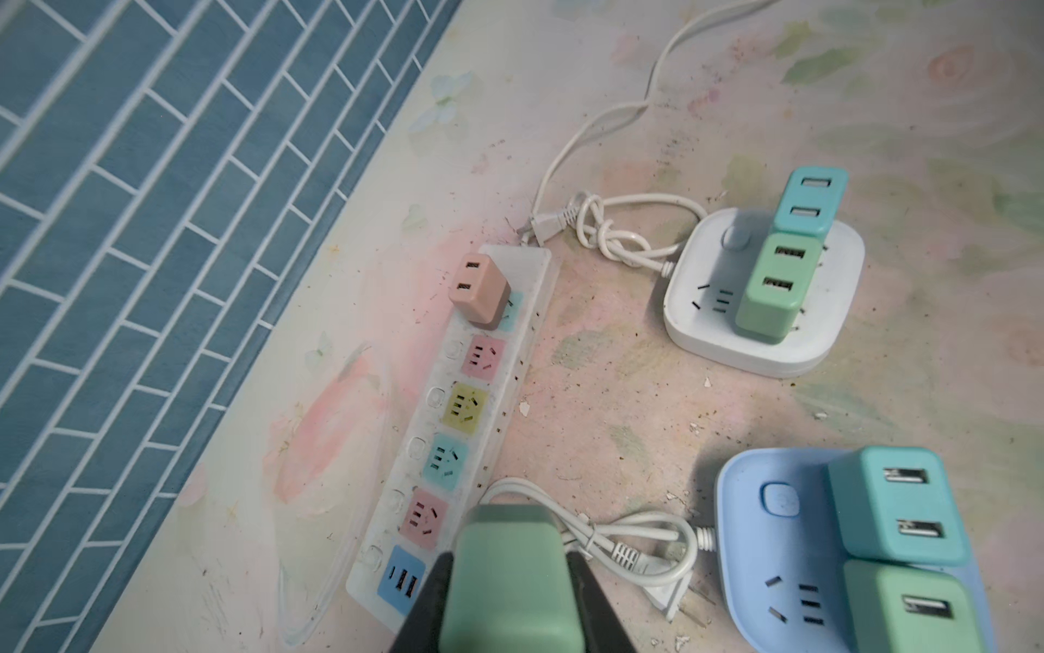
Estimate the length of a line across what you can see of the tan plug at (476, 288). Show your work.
Actual span ≈ 4.7 cm
Opposite edges: (452, 280), (507, 299)
Span in pixels = √((507 − 452)² + (299 − 280)²) = 58 px
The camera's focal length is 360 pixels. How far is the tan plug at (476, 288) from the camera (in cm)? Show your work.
Distance from the camera = focal length × actual span / span in pixels = 360 × 4.7 / 58 = 29.2 cm
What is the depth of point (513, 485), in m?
0.276
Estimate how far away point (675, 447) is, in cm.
25.2
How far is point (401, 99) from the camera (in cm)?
59.3
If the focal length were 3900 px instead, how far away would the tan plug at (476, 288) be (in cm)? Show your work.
Distance from the camera = focal length × actual span / span in pixels = 3900 × 4.7 / 58 = 316.0 cm
